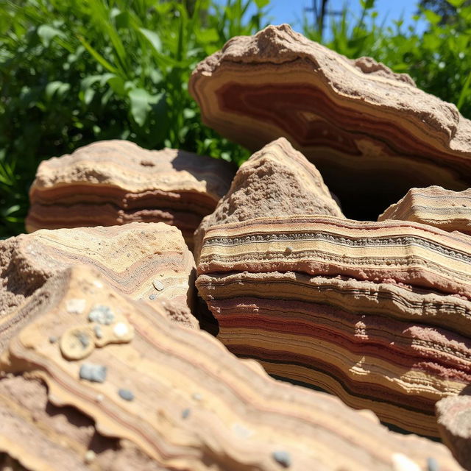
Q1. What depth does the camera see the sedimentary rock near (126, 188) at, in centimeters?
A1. around 86.4 cm

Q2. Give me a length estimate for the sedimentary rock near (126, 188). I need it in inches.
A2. around 10.6 in

